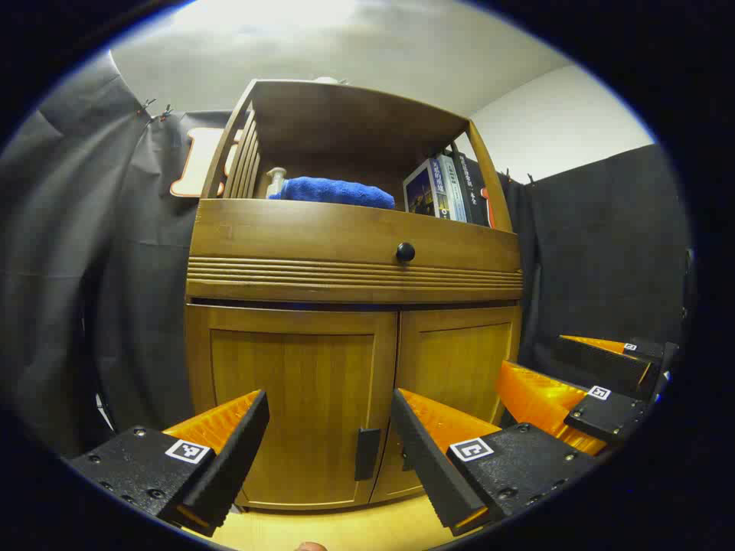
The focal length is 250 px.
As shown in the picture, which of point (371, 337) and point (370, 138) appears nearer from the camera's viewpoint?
point (371, 337)

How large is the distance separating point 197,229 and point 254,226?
2.88 inches

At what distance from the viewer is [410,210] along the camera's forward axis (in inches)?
25.96

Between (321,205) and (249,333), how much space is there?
0.201 meters

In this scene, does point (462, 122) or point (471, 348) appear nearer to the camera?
point (471, 348)

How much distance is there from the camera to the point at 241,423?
0.087 meters

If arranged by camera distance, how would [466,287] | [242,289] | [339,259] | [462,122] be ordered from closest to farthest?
[242,289]
[339,259]
[466,287]
[462,122]

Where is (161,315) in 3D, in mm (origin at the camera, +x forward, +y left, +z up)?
(461, 529, -119)

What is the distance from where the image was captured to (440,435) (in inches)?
3.40

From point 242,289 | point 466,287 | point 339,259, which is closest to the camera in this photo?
point 242,289

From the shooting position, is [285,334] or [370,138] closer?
[285,334]

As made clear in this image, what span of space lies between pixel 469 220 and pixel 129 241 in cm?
85.6

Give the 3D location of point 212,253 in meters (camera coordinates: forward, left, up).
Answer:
(0.243, 0.179, 0.030)

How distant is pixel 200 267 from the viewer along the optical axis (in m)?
0.235

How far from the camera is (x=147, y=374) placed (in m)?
0.401

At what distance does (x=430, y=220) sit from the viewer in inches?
13.78

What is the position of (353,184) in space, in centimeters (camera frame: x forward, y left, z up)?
(35.0, 1.8, 15.7)

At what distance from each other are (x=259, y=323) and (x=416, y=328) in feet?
0.671

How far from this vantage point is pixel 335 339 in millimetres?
288

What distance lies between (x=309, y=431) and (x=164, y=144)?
0.972m

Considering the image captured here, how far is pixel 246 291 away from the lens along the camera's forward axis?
251 mm

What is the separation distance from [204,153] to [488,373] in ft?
3.214

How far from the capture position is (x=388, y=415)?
0.981 ft
